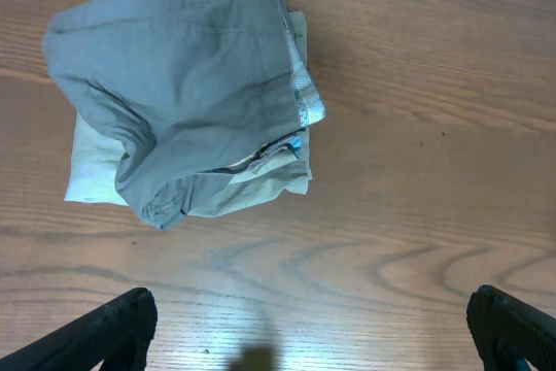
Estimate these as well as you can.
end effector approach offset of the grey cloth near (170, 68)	335mm.
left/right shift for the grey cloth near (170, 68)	Left by 166mm.
